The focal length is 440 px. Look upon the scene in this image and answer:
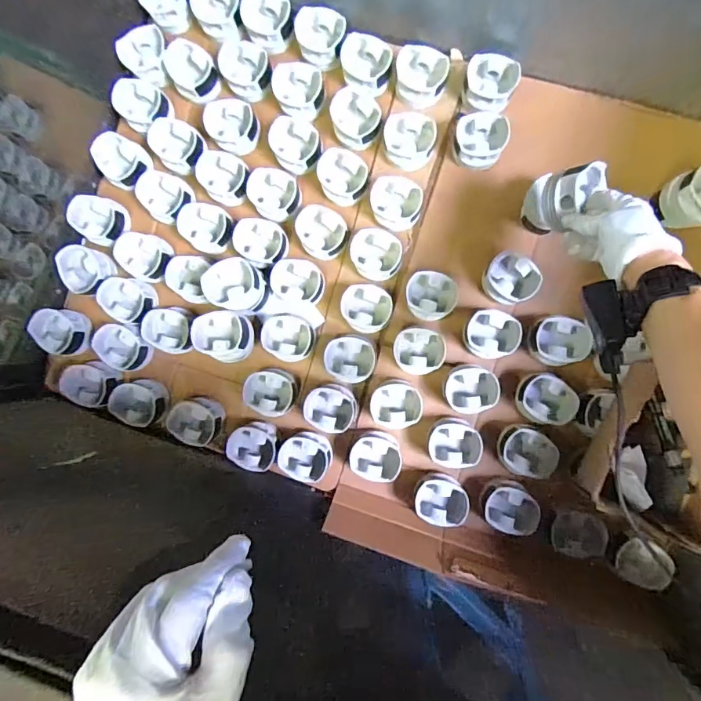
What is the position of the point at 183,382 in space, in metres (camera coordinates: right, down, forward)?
(-0.277, 0.052, 0.735)

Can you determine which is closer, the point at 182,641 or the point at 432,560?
the point at 182,641

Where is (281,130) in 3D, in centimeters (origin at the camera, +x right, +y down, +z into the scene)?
(-10.7, -34.2, 69.2)

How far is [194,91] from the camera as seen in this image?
70.9 cm

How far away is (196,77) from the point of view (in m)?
0.71

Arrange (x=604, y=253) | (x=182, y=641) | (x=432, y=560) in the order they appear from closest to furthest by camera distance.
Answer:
(x=182, y=641), (x=604, y=253), (x=432, y=560)

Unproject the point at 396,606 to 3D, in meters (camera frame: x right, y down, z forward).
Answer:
(0.063, 0.351, 0.610)

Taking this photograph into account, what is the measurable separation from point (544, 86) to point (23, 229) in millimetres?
1014

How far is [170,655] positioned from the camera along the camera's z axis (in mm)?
232

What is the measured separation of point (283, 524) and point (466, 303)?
1.396 feet

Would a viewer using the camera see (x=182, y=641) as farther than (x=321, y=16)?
No

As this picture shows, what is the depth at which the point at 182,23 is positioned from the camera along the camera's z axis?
70.6 cm

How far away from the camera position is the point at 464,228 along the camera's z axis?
691 mm

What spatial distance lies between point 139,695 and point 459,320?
0.59 m

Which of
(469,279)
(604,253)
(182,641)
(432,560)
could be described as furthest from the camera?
(469,279)

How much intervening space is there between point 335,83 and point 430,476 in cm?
63.5

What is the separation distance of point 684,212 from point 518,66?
30.9cm

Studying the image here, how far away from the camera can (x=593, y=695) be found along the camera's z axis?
0.57 m

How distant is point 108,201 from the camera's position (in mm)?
727

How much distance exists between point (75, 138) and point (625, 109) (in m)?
1.05

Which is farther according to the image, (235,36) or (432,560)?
(235,36)

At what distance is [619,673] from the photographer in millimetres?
558

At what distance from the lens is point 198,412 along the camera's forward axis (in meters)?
0.70
